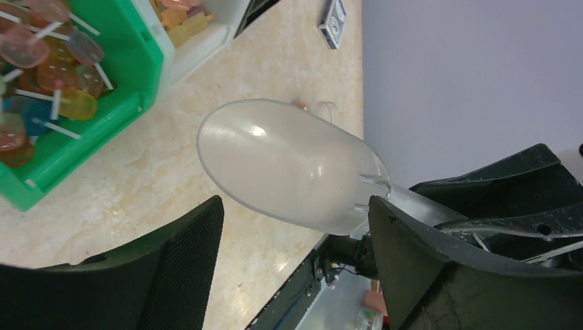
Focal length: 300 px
The z-distance from the camera to the point at 41,253 is 22.3 cm.
The point at 1,183 is at a depth of 14.8 cm.
Between the point at 166,53 and the point at 190,174, the object deeper in the scene is the point at 190,174.
Between the point at 324,137 and the point at 152,200, the one more in the foreground is the point at 324,137.
The straight-line distance between the point at 382,152 and the point at 1,183 is 84.8 cm.
Measured from the camera, the point at 382,152 is 89.0 cm away.
